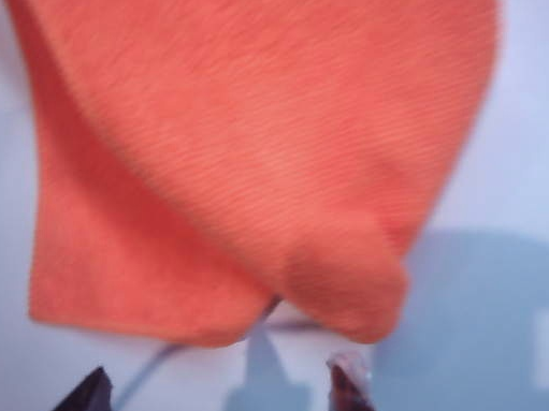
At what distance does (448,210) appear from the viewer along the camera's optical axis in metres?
0.178

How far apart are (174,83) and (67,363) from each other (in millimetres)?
116

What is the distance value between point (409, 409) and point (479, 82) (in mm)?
111

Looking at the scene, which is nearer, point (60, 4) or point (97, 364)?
point (60, 4)

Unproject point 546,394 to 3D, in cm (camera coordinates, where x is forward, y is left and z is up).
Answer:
(16.6, -9.0, -6.3)

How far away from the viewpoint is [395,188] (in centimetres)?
15.6

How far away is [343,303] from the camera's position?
0.150 m

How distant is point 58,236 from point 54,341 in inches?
1.58

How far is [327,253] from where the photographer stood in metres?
0.144

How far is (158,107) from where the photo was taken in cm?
14.4

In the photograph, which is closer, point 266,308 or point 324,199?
point 324,199

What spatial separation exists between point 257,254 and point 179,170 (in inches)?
1.33

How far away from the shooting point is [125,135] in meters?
0.140

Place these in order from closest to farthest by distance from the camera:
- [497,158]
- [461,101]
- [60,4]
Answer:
[60,4]
[461,101]
[497,158]

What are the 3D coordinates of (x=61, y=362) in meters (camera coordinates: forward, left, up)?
(0.188, 0.081, -0.060)

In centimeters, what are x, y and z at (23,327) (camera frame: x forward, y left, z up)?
(19.3, 9.8, -4.8)

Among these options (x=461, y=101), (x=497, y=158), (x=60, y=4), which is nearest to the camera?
(x=60, y=4)

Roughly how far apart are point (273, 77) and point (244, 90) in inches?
0.43

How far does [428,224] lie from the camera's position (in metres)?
0.178

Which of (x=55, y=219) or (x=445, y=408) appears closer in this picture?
(x=445, y=408)

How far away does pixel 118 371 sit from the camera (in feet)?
0.604

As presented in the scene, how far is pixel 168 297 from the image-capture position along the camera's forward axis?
17.7cm
